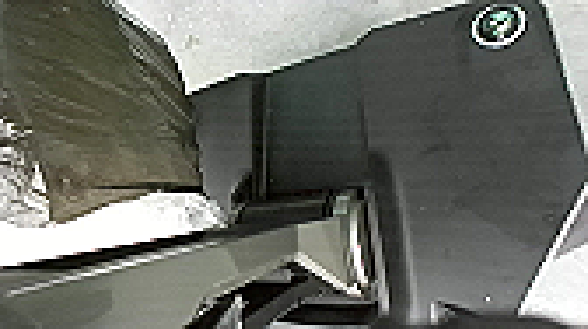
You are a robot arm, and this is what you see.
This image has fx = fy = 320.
| farther one between pixel (379, 29) and pixel (498, 36) | pixel (379, 29) |
| farther one between pixel (236, 173) and pixel (411, 271) | pixel (236, 173) |
| farther one between pixel (82, 180) and pixel (530, 22) | pixel (530, 22) |
| pixel (82, 180) ↔ pixel (236, 173) distance | 306mm |
| pixel (442, 124) observed depth | 396mm |
| spatial distance pixel (498, 36) to pixel (530, 22) | 34mm |
